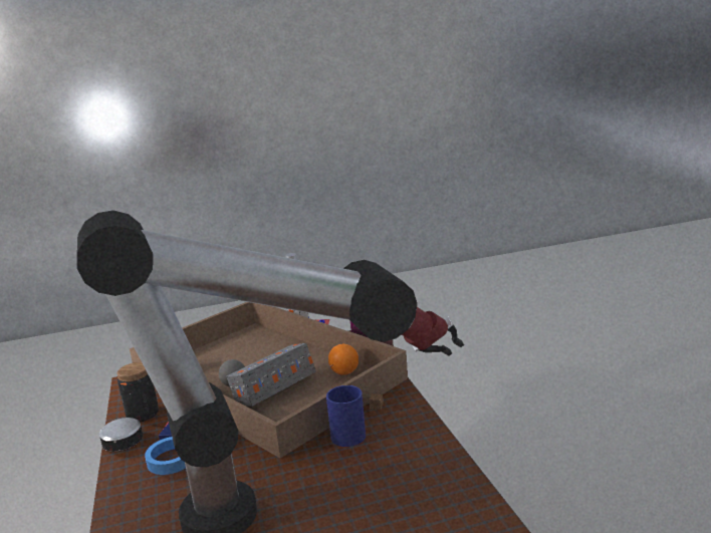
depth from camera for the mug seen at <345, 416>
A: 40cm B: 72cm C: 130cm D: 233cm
C
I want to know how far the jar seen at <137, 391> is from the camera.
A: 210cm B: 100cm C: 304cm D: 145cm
D
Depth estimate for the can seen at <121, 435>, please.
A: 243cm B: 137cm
B
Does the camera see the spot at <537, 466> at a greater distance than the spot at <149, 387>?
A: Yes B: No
A
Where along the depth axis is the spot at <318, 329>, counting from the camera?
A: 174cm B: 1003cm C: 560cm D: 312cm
A
